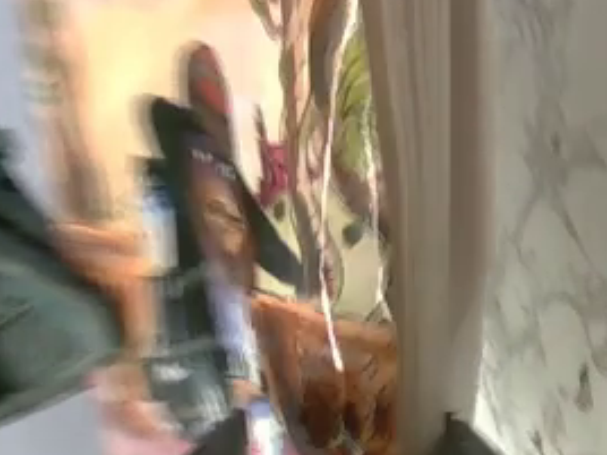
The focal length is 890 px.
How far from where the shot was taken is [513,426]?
22.7 cm

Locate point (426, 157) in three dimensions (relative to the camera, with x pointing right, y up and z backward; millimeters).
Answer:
(18, 10, -128)

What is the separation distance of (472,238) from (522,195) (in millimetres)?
77

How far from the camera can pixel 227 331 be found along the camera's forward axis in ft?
0.573

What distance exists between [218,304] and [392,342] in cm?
5.3

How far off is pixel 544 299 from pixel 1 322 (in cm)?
14.6

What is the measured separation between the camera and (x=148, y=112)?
0.182 meters

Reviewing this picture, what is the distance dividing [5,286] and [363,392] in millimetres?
134

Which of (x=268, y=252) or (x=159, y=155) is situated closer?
(x=268, y=252)

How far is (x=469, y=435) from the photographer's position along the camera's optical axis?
0.130 metres

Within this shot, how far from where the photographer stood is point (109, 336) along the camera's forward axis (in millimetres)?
214

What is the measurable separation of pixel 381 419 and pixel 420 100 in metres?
0.050

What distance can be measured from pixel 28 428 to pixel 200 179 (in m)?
0.574

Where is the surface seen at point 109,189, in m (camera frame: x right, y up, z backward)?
(-0.043, 0.008, -0.202)

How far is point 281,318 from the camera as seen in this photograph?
15.6 cm

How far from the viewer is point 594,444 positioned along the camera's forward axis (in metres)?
0.187

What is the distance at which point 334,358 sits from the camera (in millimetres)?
144

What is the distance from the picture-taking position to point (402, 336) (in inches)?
5.19

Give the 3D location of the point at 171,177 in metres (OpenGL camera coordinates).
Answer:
(-0.026, 0.010, -0.181)
